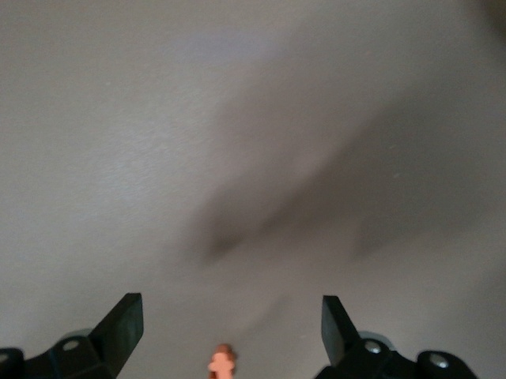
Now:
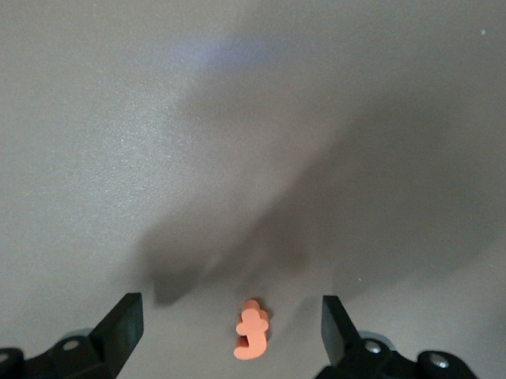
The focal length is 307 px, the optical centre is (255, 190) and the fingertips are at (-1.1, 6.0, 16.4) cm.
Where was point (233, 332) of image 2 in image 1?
[208, 366]
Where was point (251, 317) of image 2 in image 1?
[221, 359]
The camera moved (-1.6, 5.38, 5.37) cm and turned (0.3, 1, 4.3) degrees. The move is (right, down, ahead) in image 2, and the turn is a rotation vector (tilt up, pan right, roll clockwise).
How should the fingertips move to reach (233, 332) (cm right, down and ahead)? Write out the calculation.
Match in image 1: (208, 366)
Lens distortion: small
With the camera's turn undone = (208, 366) rotated by (-0.3, -1, -4.3) degrees = (216, 372)
Shift in y = 372 - 332 = 40 px
Pixels from centre = 372 - 190 = 182 px
Depth = (focal length * move down - pixels from centre * move ahead) / shift = (307 * 5.38 - 182 * 5.37) / 40 = (1651.66 - 977.34) / 40 = 674.32 / 40 = 16.9 cm
Right of the camera = (x - centre x) * depth / focal length = (233 - 255) * 16.9 / 307 = -1.2 cm
Down from the camera = (y - centre y) * depth / focal length = (332 - 190) * 16.9 / 307 = 7.8 cm
Offset = (right, down, depth) - fingertips = (-1.2, 7.8, 16.9) - (-1.1, 6.0, 16.4) = (-0.1, 1.8, 0.5) cm
Would the fingertips close on that exact spot? no
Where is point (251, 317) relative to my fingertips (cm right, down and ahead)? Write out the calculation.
Match in image 1: (221, 359)
Lens distortion: small
With the camera's turn undone = (221, 359) rotated by (-0.3, -1, -4.3) degrees = (228, 364)
Shift in y = 364 - 317 = 47 px
Pixels from centre = 364 - 190 = 174 px
Depth = (focal length * move down - pixels from centre * move ahead) / shift = (307 * 5.38 - 174 * 5.37) / 47 = (1651.66 - 934.38) / 47 = 717.28 / 47 = 15.3 cm
Right of the camera = (x - centre x) * depth / focal length = (251 - 255) * 15.3 / 307 = -0.2 cm
Down from the camera = (y - centre y) * depth / focal length = (317 - 190) * 15.3 / 307 = 6.3 cm
Offset = (right, down, depth) - fingertips = (-0.2, 6.3, 15.3) - (-1.1, 6.0, 16.4) = (0.9, 0.3, -1.1) cm
Would the fingertips close on that exact spot? yes
